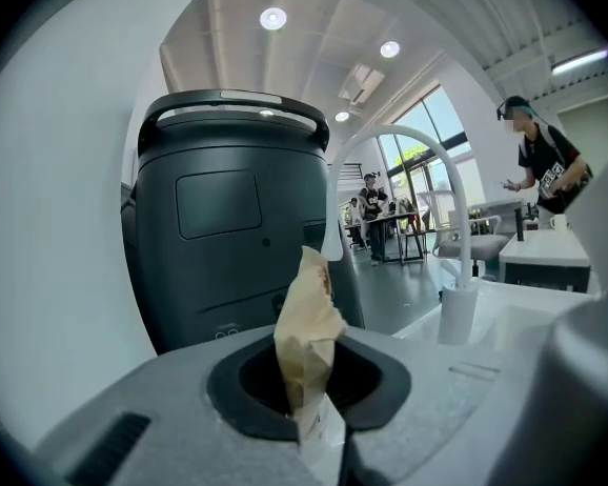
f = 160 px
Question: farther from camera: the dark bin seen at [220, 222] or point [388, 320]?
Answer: point [388, 320]

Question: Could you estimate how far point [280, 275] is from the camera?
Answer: 32.9 cm

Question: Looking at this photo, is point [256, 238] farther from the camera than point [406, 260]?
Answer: no

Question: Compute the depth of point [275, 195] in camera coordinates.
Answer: 33.1 cm

